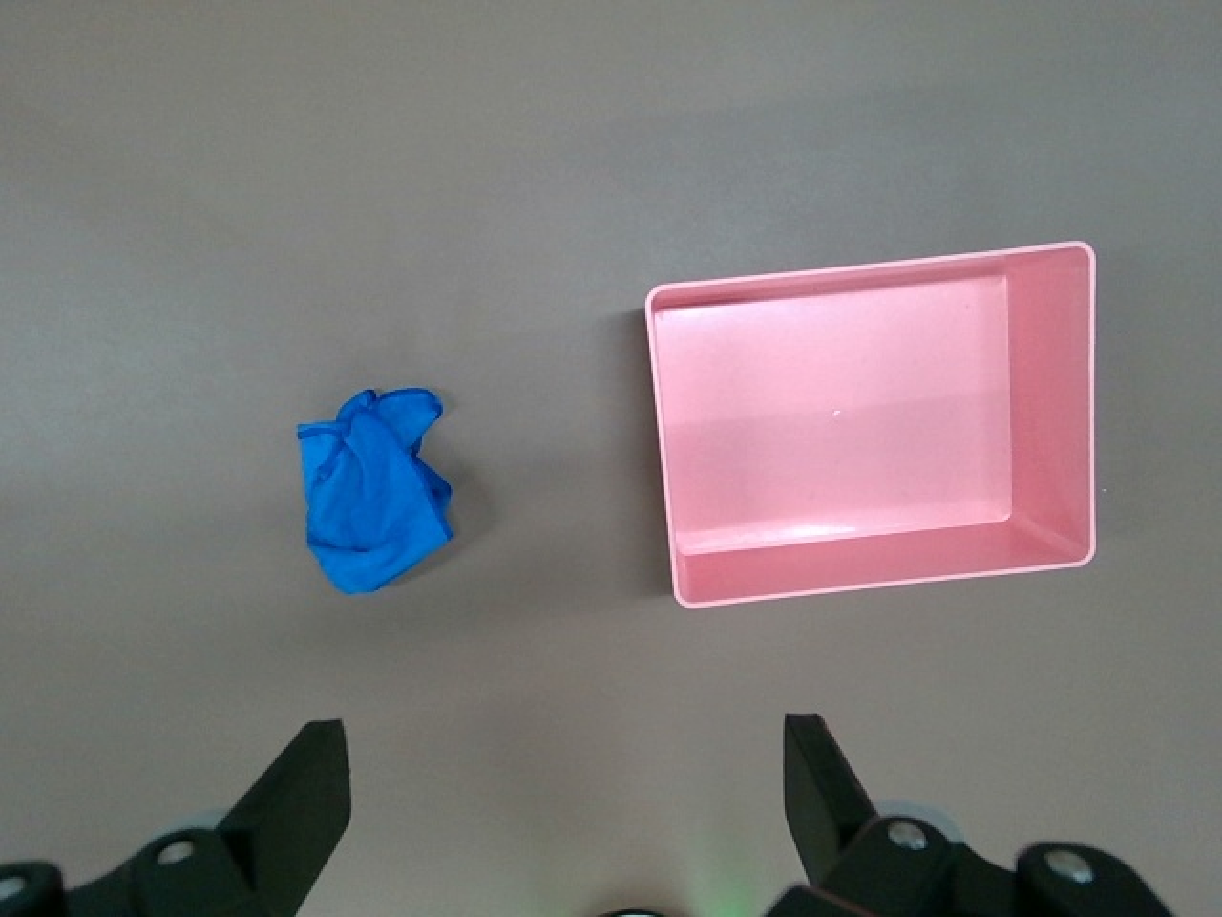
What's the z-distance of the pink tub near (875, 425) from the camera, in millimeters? 632 millimeters
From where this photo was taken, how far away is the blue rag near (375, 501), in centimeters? 61.1 centimeters
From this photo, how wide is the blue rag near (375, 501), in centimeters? 11.6 centimeters
